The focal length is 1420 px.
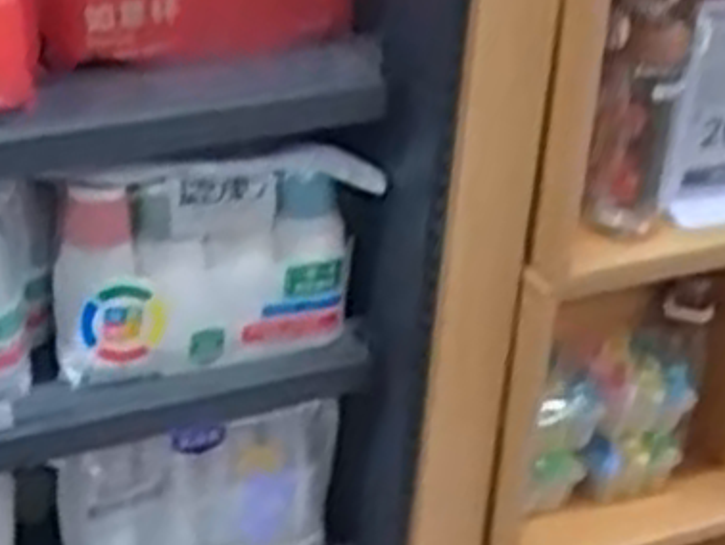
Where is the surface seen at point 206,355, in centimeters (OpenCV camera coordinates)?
(-15.6, 8.3, 141.4)

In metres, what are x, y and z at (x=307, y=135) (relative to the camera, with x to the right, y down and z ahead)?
(-0.051, -0.128, 1.334)

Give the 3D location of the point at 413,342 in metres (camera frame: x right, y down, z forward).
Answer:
(0.050, 0.070, 1.422)

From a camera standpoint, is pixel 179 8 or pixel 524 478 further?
pixel 524 478

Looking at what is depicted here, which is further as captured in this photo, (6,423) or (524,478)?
(524,478)

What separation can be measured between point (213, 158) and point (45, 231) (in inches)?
6.94

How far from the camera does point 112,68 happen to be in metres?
1.283

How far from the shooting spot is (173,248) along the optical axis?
1362 millimetres

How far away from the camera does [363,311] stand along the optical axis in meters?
1.446

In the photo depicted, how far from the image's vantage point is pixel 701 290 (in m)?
1.482

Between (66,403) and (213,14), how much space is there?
1.363 feet

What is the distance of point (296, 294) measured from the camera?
142.5 cm

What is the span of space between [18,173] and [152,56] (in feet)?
0.535

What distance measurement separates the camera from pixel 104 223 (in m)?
1.341

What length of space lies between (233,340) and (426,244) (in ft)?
0.708

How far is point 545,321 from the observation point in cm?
139.4

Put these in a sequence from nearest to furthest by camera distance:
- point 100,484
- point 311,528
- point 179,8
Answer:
point 179,8, point 100,484, point 311,528

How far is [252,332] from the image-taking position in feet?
4.636

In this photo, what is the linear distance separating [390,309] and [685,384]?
353mm

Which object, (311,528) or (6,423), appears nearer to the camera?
(6,423)

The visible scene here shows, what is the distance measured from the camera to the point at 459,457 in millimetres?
1574

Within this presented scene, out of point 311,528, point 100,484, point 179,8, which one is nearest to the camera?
point 179,8

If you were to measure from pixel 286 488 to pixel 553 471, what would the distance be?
293mm
